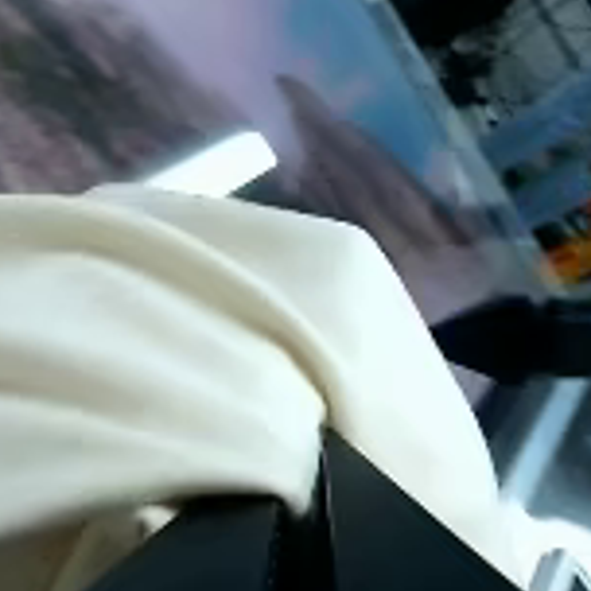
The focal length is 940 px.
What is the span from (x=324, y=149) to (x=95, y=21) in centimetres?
26.2

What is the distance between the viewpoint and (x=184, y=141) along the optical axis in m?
0.762

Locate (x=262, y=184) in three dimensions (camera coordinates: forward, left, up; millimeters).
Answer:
(820, 29, 97)

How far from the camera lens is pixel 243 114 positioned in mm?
836

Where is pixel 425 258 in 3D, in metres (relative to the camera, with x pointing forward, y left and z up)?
(0.970, -0.135, 0.038)

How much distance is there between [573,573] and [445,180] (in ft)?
1.457

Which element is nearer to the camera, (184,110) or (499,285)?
(184,110)

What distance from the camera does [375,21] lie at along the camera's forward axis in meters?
1.088

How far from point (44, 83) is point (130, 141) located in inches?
2.97

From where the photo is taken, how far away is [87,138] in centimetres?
69.3

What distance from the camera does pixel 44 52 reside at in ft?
2.283

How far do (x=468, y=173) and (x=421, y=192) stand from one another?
0.413ft

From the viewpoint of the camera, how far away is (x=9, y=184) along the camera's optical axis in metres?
0.625

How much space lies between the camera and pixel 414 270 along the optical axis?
3.104 ft

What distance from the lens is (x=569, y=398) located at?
3.560 ft

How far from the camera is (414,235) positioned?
97.1cm

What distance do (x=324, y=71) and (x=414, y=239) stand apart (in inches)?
7.60

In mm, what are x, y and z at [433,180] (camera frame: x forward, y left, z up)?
(1043, -154, 128)

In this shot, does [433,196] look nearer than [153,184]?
No
